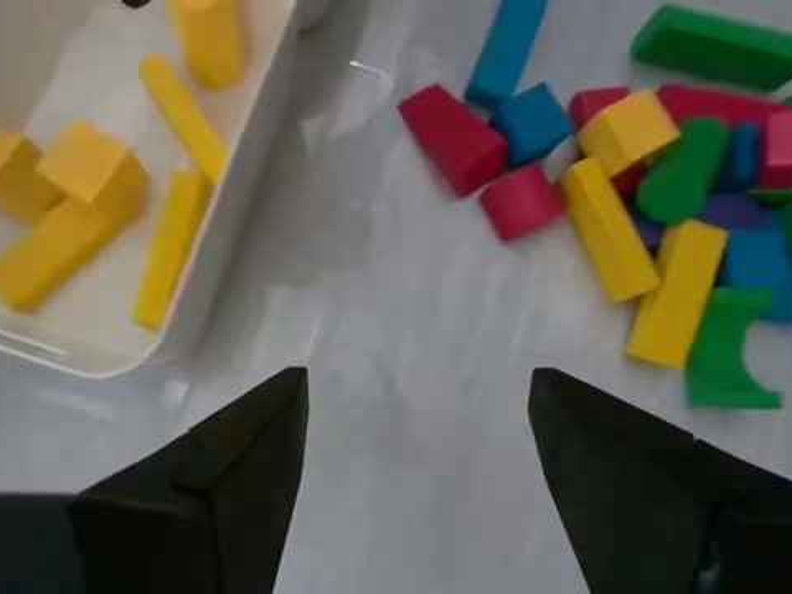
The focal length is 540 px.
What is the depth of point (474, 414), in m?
0.276
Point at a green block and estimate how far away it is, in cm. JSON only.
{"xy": [703, 43], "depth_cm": 29.3}
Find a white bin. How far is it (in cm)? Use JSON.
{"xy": [40, 73], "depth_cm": 27.5}
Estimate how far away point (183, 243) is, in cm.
25.3
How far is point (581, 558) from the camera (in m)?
0.085
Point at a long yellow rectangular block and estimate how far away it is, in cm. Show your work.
Location: (697, 241)
Edges: (653, 361), (702, 223)
Span in the image = √((702 - 653)² + (361 - 223)²) = 146 px
Physical span ≈ 7.3 cm
Depth = focal length · physical span / span in the image = 540 · 7.3 / 146 = 27.0 cm
